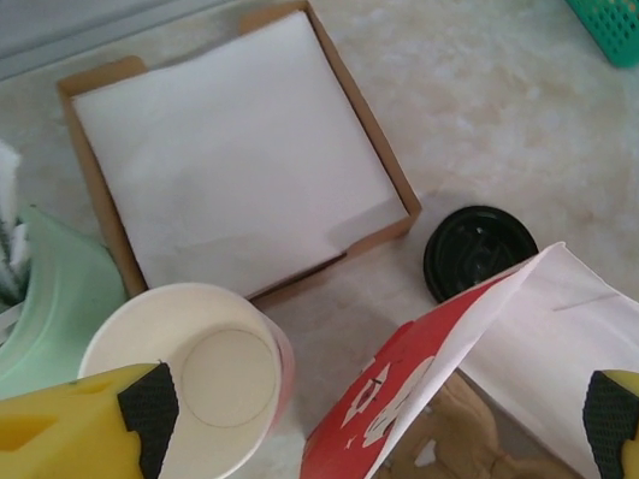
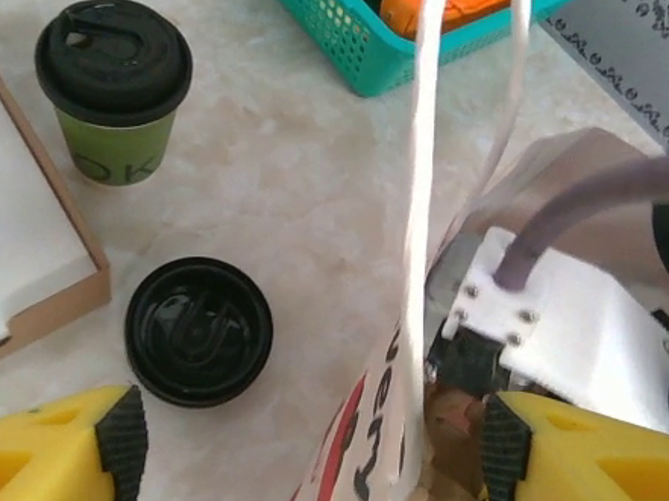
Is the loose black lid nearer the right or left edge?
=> left
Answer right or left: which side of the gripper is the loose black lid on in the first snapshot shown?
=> right
